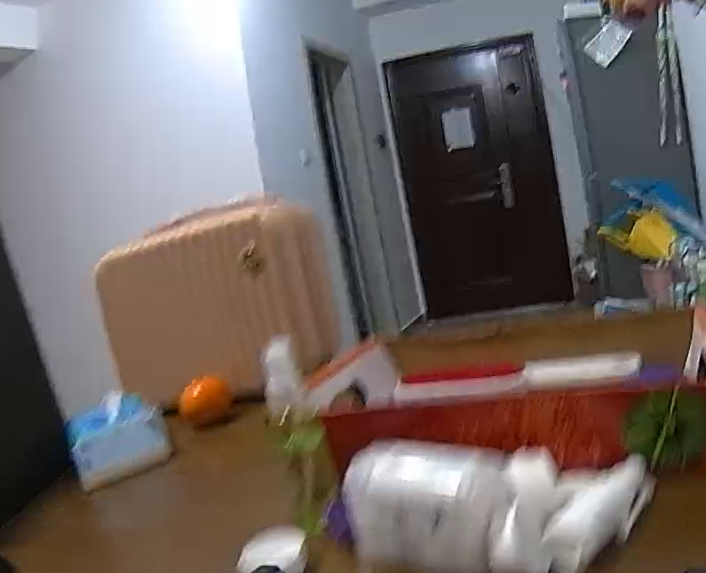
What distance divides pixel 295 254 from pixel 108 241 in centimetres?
286.3

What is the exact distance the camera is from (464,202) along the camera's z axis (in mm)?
4937

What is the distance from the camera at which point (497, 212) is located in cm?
485.8

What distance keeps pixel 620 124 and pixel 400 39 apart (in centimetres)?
244.6

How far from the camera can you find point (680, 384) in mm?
350

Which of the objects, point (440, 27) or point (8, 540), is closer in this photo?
point (8, 540)

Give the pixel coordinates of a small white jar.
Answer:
(276, 551)

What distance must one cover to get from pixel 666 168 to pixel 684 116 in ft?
0.914

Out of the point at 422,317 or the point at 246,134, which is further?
the point at 422,317

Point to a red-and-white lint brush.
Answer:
(474, 380)

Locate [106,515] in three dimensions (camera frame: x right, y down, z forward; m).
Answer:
(-0.229, 0.191, 0.538)

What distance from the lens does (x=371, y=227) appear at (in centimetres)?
441.5

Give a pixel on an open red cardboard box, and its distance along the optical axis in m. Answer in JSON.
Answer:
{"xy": [527, 417], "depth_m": 0.393}

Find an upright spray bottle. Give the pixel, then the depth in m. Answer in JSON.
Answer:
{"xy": [289, 393], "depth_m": 0.409}

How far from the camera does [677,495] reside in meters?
0.343

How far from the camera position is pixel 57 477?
690mm

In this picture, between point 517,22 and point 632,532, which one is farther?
point 517,22

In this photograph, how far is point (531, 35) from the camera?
457.0 centimetres

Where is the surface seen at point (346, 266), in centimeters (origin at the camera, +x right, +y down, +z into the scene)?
(-3.9, -12.1, 400.0)

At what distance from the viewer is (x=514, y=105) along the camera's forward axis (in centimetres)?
470.6

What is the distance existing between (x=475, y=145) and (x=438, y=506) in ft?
15.656
